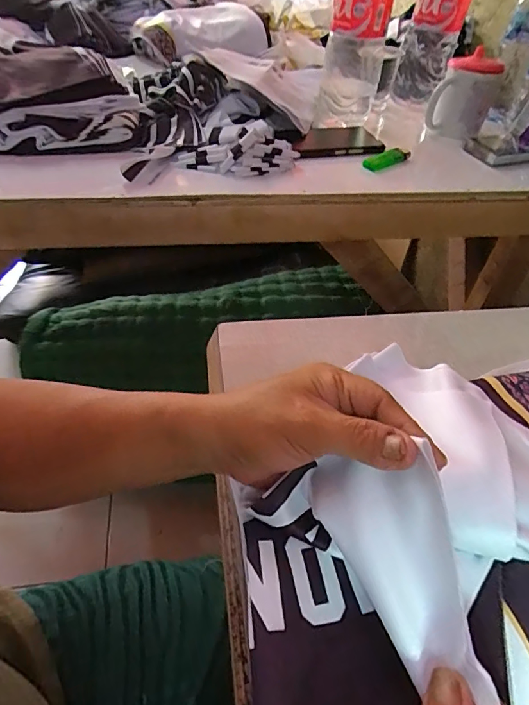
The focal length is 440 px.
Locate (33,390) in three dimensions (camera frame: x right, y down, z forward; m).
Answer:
(-0.170, 0.027, 0.320)

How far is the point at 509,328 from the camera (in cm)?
49.3

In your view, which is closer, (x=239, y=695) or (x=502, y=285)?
(x=239, y=695)

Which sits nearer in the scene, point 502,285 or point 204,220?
point 204,220

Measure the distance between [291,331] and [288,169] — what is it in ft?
0.784

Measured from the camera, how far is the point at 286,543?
0.289 m

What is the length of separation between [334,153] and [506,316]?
0.311m

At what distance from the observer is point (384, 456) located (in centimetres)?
25.0

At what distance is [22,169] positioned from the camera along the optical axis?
0.529 metres

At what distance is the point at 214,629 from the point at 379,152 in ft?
2.040

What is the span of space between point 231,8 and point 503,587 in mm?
1083

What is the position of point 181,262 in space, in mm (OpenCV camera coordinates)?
(-247, -268, 1268)

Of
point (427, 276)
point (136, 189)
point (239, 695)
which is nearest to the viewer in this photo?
point (239, 695)

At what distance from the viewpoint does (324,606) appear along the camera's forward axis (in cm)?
27.3

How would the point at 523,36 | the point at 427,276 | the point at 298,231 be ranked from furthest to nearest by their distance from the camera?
the point at 427,276
the point at 523,36
the point at 298,231

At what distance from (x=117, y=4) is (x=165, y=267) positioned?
2.228 ft

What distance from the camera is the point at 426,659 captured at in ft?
0.774

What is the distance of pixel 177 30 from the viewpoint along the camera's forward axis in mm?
814

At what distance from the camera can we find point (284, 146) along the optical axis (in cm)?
55.8

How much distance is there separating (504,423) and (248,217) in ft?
1.167

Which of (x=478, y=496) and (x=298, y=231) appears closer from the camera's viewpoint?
(x=478, y=496)

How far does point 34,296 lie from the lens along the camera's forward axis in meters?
1.348

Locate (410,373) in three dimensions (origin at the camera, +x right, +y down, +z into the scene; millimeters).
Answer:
(132, 17, 412)
